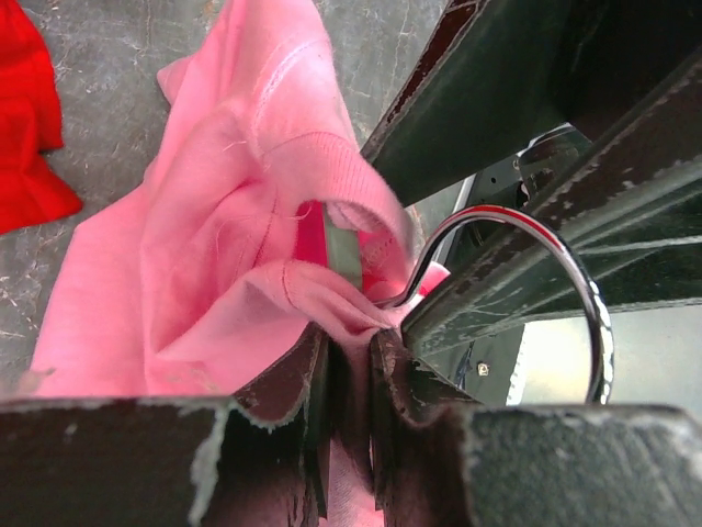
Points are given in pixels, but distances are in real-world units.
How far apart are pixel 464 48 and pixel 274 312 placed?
9.1cm

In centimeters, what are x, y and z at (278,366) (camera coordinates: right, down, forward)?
(-1.8, 2.3, 9.5)

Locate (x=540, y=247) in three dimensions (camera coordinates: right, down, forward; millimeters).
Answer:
(32, -3, 76)

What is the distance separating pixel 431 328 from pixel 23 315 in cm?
26.9

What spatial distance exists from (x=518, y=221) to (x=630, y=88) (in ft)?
0.207

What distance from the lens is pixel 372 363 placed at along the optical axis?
3.82 inches

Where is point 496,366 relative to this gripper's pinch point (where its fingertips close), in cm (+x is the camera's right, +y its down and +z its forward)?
(12.6, 7.3, 23.2)

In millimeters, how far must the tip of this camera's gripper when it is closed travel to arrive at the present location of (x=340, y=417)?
45

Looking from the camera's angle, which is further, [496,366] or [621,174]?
[496,366]

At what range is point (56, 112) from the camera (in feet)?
0.931

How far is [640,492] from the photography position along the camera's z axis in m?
0.030

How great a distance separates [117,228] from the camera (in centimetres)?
27.9

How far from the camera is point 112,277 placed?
27.3cm

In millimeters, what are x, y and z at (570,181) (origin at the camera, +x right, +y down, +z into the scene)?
(36, -14, 72)

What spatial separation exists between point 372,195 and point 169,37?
0.315 meters

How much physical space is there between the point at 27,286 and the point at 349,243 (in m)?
0.234

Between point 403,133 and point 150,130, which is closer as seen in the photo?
point 403,133

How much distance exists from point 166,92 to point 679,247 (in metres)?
0.331

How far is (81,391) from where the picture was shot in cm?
24.6

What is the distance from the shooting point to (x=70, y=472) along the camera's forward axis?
0.030m

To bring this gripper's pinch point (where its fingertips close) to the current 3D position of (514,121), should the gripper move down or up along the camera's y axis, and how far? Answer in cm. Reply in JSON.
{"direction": "up", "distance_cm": 5.7}

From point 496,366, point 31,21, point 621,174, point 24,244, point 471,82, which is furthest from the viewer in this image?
point 496,366

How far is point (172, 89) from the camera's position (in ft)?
1.010

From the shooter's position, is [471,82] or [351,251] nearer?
[471,82]

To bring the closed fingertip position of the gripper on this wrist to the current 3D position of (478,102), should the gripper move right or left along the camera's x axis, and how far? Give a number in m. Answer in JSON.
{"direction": "right", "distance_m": 0.032}

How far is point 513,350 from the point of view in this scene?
0.395 meters

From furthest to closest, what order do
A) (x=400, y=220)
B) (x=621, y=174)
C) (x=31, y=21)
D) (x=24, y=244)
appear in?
(x=31, y=21) → (x=24, y=244) → (x=400, y=220) → (x=621, y=174)
